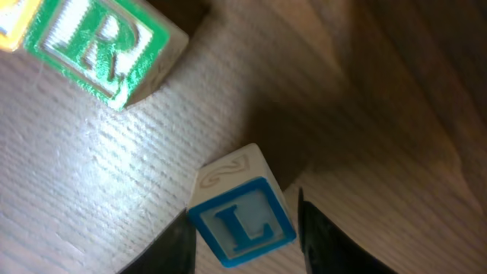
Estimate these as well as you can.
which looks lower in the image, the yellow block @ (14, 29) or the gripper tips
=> The gripper tips.
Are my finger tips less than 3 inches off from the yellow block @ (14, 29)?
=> No.
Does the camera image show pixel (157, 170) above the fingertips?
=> Yes.
